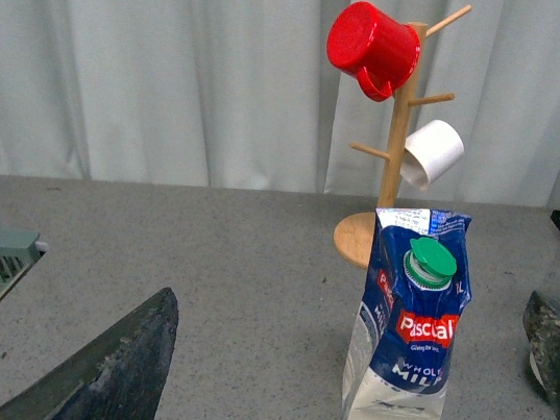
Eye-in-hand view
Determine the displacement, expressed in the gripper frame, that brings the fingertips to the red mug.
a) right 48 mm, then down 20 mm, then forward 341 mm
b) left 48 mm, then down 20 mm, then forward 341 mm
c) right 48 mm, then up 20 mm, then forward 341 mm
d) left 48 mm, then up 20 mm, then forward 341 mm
c) right 48 mm, then up 20 mm, then forward 341 mm
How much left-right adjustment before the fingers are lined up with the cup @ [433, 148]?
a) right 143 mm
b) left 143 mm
a) right 143 mm
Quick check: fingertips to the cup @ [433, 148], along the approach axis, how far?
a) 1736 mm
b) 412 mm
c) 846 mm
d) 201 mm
b) 412 mm
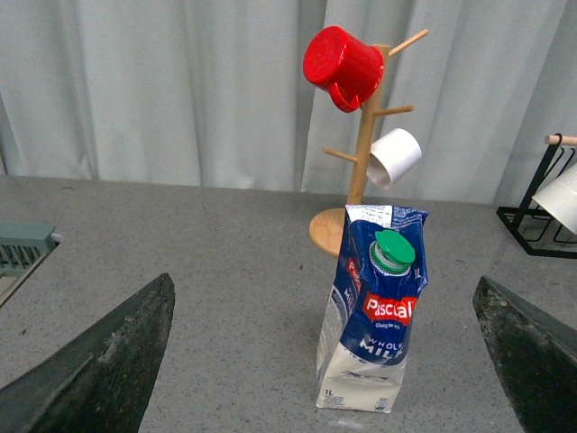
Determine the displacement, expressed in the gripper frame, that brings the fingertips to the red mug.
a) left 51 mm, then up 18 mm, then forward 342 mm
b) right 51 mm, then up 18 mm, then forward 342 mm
b) right 51 mm, then up 18 mm, then forward 342 mm
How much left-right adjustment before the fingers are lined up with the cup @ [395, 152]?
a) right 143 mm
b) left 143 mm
a) right 143 mm
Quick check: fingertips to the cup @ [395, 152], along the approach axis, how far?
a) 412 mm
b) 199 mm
a) 412 mm
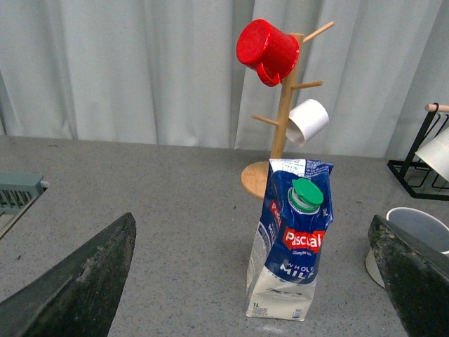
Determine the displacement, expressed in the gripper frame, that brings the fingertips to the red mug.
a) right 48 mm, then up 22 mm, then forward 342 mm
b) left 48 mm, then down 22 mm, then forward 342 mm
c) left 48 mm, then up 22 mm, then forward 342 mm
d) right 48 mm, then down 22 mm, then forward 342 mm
a) right 48 mm, then up 22 mm, then forward 342 mm
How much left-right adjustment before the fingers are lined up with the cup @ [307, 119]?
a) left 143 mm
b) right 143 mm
b) right 143 mm
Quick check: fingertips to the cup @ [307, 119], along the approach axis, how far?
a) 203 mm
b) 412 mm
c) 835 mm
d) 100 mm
b) 412 mm
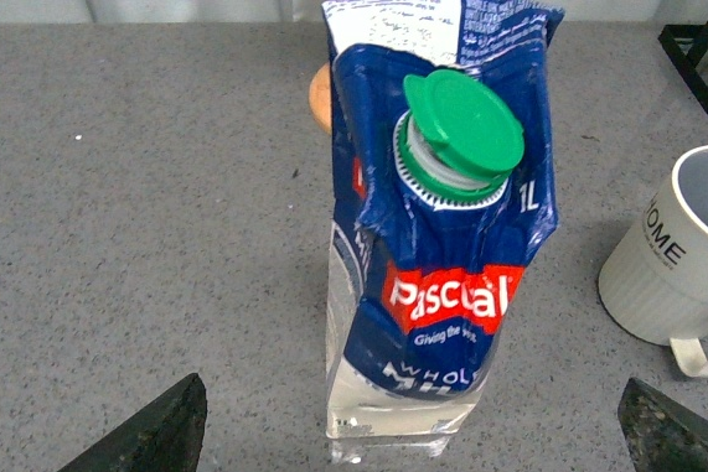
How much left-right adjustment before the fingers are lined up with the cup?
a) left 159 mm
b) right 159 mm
b) right 159 mm
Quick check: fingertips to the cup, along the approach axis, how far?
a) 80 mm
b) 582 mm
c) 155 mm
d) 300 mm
c) 155 mm
